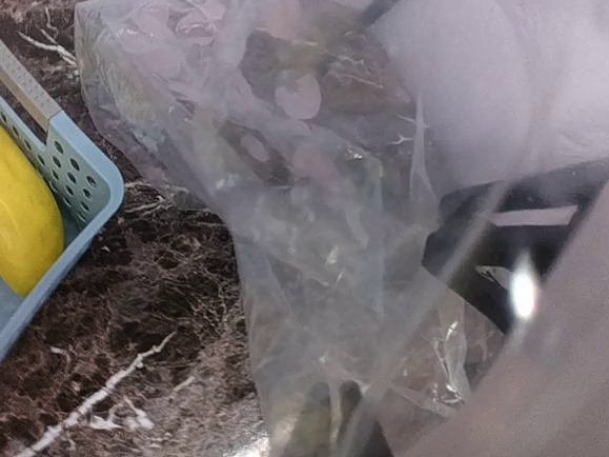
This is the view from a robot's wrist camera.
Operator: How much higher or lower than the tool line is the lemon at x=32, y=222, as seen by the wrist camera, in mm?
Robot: Up 17 millimetres
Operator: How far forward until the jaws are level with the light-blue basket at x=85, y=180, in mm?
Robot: About 99 millimetres
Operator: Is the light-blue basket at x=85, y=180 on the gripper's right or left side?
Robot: Left
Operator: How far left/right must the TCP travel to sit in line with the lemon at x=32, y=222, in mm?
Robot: Left 165 millimetres
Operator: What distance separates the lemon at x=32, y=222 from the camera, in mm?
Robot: About 152 millimetres
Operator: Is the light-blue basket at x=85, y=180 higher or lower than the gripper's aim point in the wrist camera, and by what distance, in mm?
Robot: Up 30 millimetres
